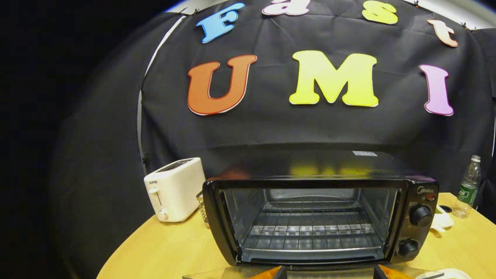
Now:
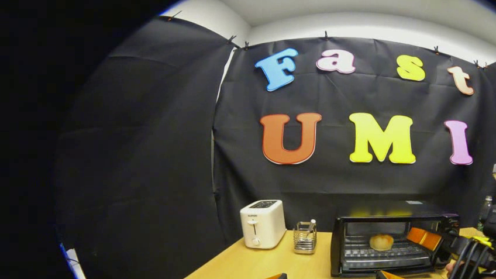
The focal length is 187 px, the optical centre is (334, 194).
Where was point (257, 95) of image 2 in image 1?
[191, 50]
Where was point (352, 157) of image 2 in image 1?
[292, 98]
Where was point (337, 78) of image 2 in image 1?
[284, 20]
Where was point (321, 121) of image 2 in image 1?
[256, 62]
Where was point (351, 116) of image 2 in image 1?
[295, 54]
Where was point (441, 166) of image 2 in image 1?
[412, 114]
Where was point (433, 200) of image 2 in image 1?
[400, 153]
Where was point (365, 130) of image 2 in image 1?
[312, 68]
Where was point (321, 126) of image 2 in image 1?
[256, 67]
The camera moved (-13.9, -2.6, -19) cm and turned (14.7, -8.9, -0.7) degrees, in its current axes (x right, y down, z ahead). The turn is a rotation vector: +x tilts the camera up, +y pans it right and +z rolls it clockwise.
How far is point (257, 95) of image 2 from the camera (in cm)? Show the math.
Match in image 1: (191, 50)
Lens distortion: too large to triangulate
Depth ≈ 81.9 cm
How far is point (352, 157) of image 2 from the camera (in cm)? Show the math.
Match in image 1: (292, 98)
Lens distortion: too large to triangulate
Depth ≈ 88.2 cm
